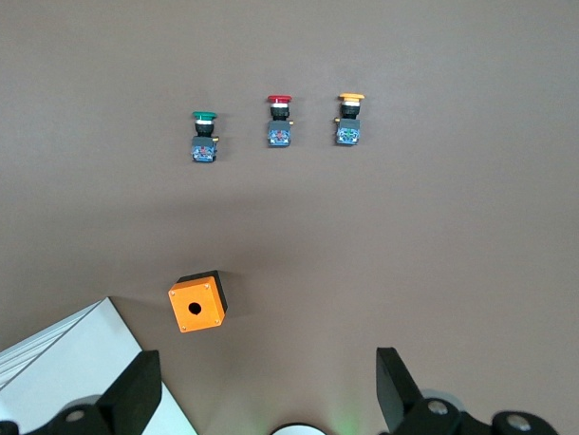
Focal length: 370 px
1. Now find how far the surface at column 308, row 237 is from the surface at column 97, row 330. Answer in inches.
~15.1 in
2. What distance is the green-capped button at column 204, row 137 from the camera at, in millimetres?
~579 mm
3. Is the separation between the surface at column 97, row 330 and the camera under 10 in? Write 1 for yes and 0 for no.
0
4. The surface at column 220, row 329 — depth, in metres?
~0.681 m
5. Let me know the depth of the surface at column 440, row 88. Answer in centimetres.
~58.2 cm
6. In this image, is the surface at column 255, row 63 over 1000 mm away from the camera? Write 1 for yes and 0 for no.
0
